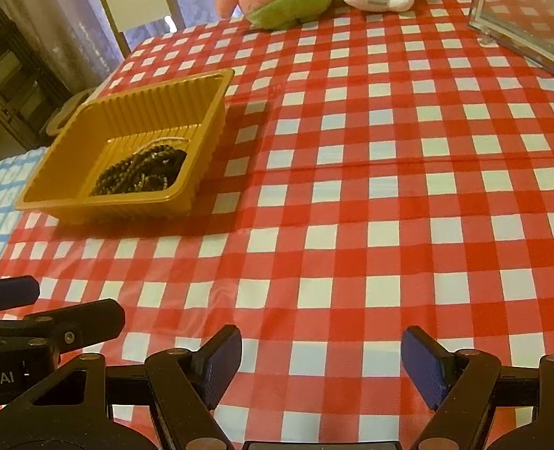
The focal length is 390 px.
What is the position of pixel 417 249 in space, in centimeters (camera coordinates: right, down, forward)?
(11.7, 2.0, 31.6)

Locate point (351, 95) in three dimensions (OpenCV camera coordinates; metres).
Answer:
(0.090, -0.162, 0.472)

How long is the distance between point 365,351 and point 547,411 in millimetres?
231

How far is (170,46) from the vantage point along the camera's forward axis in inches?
29.24

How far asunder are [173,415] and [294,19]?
686 millimetres

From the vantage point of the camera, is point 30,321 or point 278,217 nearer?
point 30,321

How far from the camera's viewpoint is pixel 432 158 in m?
0.372

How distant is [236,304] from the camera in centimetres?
33.8

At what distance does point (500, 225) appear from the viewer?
0.303 meters

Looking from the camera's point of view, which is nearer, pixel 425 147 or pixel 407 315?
pixel 407 315

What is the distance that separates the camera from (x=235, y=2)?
2.029ft

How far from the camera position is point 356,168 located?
1.289 feet

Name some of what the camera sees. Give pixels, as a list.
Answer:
- golden plastic tray (74, 196)

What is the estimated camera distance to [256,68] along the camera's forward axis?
0.585 metres

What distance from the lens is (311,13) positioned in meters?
0.617

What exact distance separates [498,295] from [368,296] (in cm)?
10.4

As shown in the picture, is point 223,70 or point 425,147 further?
point 223,70

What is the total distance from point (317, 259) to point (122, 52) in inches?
71.31
